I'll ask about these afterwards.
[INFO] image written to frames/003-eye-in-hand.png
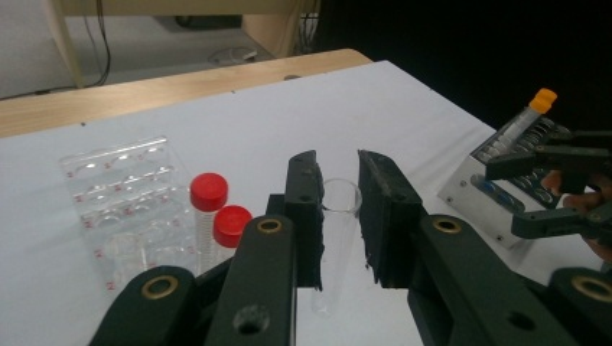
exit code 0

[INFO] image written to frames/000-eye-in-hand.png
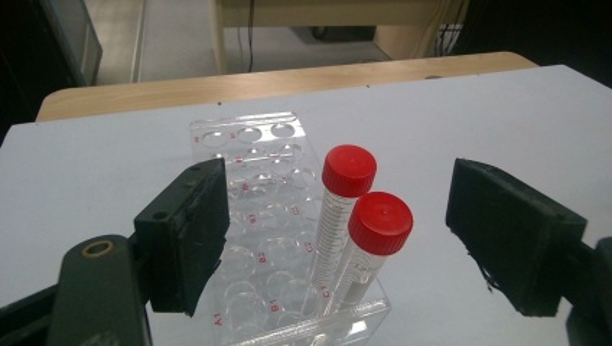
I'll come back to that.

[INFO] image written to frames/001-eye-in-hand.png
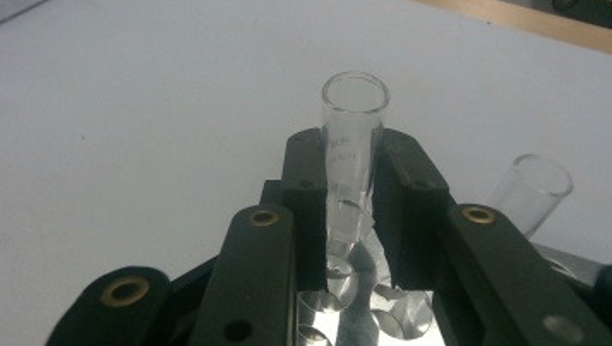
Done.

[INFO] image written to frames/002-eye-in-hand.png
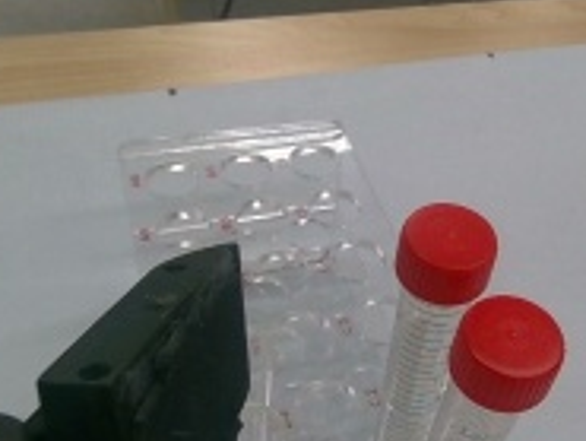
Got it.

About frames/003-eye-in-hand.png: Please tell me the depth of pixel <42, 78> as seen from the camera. 143.5 centimeters.
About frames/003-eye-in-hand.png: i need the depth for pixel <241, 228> 16.1 centimeters.
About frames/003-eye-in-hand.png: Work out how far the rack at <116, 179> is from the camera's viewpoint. 23.3 centimeters.
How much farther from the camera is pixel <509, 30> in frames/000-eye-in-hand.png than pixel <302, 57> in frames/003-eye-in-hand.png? 52.7 centimeters.
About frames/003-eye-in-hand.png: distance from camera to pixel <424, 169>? 45.0 centimeters.
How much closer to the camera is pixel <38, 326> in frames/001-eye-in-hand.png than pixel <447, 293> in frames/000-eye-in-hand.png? 5.4 centimeters.
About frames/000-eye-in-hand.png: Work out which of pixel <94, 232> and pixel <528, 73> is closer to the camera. Pixel <94, 232>.
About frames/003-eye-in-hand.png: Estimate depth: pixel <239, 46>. 209.2 centimeters.
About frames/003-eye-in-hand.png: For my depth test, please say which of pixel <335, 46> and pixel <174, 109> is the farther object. Pixel <335, 46>.
